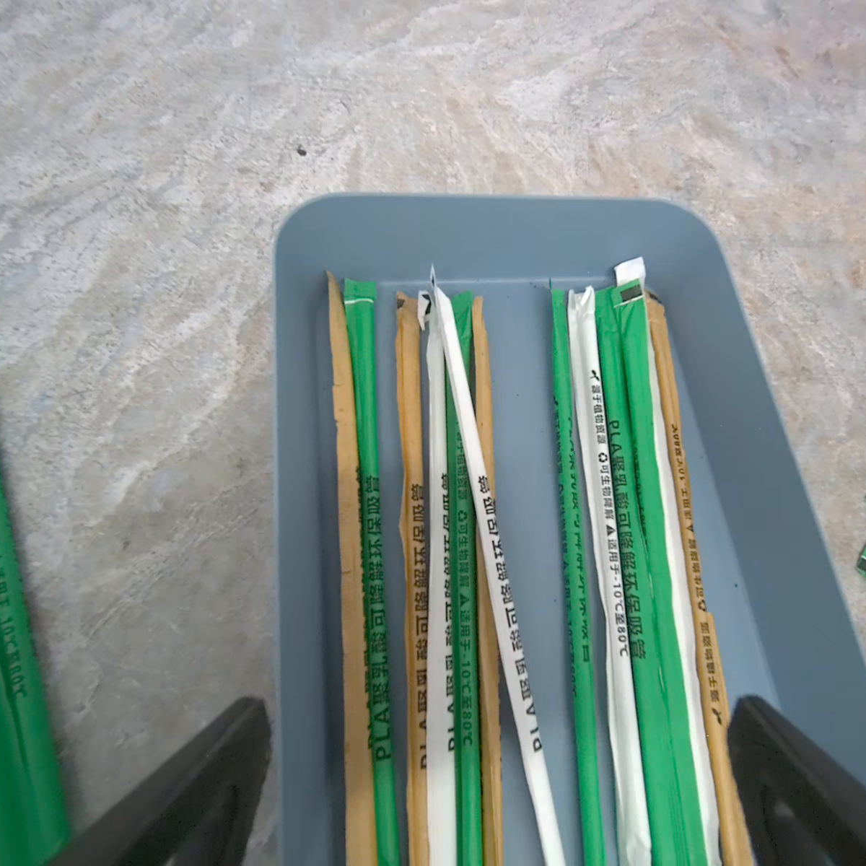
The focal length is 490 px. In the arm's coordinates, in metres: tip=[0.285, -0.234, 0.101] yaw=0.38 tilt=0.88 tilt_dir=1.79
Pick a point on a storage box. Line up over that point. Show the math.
Storage box: at (493, 231)
Spot straight below the gripper: (463, 689)
Error right in the picture ~ 0.006 m
Error up in the picture ~ 0.167 m
Picture right, in the arm's axes = (cos(yaw), sin(yaw)) = (cos(0.38), sin(0.38)) = (0.929, 0.371)
Picture up, in the arm's axes = (-sin(yaw), cos(yaw)) = (-0.371, 0.929)
Move = error right * picture right + error up * picture up = 0.006 * (0.929, 0.371) + 0.167 * (-0.371, 0.929) = (-0.056, 0.157) m
New position = tip + move = (0.285, -0.234) + (-0.056, 0.157) = (0.229, -0.077) m
Distance to move = sqrt((-0.056)**2 + 0.157**2) = 0.167 m
Lined up before moving (within 0.02 m)? 0.167 >= 0.02, so no
